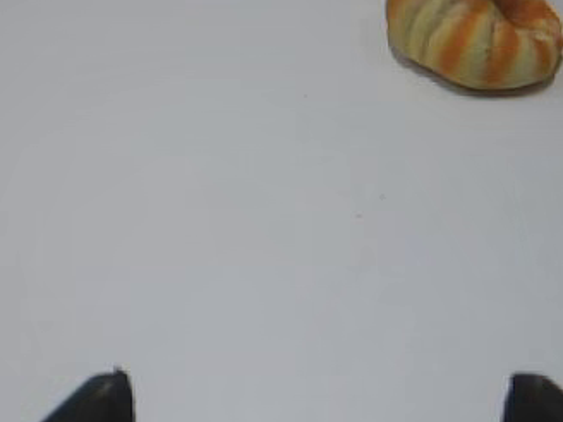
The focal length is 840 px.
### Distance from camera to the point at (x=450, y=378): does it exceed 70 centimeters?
no

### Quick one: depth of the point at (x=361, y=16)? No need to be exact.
about 54 centimeters

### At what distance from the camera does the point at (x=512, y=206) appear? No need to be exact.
about 43 centimeters

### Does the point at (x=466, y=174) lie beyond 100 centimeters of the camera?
no

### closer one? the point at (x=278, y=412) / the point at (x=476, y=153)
the point at (x=278, y=412)

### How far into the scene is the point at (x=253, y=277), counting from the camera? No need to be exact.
about 41 centimeters

